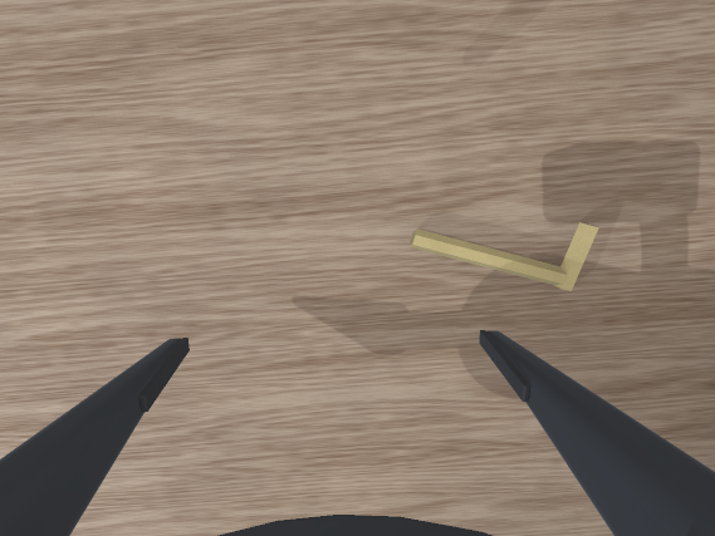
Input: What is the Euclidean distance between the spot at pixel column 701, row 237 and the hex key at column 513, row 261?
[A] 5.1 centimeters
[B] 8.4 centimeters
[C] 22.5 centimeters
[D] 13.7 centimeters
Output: [B]
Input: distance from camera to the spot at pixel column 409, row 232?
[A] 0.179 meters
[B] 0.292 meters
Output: [A]
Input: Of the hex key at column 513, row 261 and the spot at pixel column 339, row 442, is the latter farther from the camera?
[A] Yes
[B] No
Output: [A]
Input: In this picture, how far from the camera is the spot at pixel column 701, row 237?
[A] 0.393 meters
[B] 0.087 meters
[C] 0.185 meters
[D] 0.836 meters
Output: [C]
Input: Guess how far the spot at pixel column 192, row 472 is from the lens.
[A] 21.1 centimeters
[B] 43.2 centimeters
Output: [A]
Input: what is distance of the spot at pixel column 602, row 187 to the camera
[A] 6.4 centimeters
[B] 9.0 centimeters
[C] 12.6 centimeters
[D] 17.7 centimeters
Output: [D]
